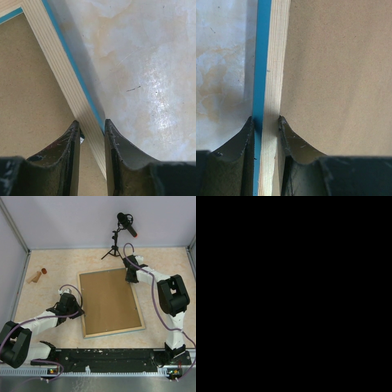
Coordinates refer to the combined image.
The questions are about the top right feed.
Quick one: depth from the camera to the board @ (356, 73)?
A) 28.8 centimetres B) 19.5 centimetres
B
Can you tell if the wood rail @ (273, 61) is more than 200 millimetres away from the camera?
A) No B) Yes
A
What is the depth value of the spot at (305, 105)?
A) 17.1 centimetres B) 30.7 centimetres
A
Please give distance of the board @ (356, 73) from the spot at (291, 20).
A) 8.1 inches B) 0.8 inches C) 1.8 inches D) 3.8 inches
D
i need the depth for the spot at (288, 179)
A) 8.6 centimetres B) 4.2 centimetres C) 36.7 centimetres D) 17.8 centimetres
A
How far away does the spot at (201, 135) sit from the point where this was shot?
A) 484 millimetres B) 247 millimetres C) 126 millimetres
C
